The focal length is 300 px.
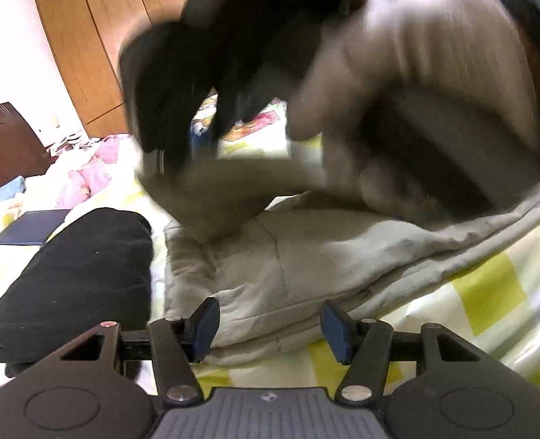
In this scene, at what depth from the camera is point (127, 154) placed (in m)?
0.937

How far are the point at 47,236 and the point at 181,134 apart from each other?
1.909 feet

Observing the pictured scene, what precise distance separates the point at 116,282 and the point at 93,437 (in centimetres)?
24.9

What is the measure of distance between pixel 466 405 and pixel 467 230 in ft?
0.636

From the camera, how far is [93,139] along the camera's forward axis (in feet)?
5.368

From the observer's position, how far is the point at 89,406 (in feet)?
0.148

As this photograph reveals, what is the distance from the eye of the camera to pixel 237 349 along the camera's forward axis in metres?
0.184

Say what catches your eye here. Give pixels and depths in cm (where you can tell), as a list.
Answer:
- checked bedspread (505, 290): 15.9 cm
- black folded garment (80, 270): 26.4 cm
- wooden wardrobe (84, 39): 168.5 cm
- grey-green pants (306, 254)

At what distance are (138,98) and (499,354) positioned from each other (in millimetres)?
262

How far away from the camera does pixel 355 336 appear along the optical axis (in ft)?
0.309

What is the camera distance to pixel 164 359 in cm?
7.2

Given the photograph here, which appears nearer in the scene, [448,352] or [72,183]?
[448,352]

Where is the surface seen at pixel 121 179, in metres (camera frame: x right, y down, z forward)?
(-0.367, -0.103, 0.667)

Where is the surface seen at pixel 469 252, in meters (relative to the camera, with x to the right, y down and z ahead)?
(0.150, 0.023, 0.185)

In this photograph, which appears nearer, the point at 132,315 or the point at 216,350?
the point at 216,350

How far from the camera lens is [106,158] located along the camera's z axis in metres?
1.023

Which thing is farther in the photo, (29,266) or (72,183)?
(72,183)

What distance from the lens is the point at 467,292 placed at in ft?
0.556
